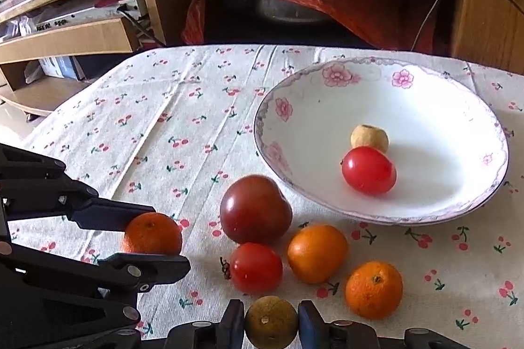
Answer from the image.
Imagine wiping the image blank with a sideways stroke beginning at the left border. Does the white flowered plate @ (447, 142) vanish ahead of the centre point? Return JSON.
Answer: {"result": "no"}
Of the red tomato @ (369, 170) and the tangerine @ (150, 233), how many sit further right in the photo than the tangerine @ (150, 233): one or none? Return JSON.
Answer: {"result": "one"}
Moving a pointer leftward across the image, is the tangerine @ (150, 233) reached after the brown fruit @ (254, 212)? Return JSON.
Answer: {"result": "yes"}
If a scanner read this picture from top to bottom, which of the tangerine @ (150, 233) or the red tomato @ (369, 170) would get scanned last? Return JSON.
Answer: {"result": "the tangerine"}
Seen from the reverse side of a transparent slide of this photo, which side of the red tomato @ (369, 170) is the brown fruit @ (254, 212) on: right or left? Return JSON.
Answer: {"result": "right"}
